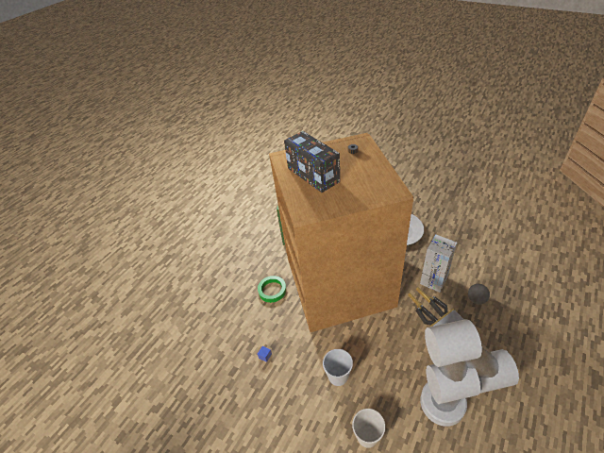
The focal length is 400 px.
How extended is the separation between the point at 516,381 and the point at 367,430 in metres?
0.43

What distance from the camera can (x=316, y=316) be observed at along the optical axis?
127.6 cm

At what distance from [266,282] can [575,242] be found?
120.7cm

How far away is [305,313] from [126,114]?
1.86 metres

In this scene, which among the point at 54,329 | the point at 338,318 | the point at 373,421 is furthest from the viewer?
the point at 54,329

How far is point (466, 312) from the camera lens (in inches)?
52.23

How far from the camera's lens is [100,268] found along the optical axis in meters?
1.63

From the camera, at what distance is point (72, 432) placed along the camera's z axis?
1186 mm

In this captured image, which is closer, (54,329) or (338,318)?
(338,318)

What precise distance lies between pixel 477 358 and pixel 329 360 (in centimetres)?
43.4

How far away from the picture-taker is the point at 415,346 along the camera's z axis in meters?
1.26

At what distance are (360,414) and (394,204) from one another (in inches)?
22.67

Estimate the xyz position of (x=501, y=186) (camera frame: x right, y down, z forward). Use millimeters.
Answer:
(910, -182, 1754)

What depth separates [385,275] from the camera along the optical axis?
3.989 ft

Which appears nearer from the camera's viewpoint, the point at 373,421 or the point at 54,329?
the point at 373,421

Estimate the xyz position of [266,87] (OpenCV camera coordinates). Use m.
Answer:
(-0.226, -0.913, 2.622)

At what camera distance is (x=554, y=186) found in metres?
1.72

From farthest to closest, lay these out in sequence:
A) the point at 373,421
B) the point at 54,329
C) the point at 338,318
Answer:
the point at 54,329 → the point at 338,318 → the point at 373,421

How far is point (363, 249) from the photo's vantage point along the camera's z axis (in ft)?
3.62

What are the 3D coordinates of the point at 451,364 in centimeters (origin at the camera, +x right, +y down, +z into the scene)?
(36.9, 34.0, 95.5)

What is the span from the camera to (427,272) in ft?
4.47

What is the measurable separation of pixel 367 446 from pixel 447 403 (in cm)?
24.5
